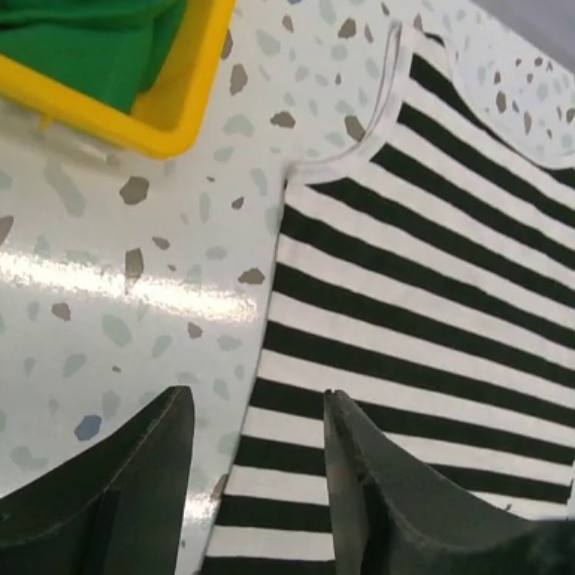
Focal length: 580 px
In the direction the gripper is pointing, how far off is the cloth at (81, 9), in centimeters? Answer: 21.1 centimeters
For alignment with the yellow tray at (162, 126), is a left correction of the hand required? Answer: yes
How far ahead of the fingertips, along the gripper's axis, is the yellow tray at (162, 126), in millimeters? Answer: 184 millimeters
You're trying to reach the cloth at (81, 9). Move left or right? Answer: left
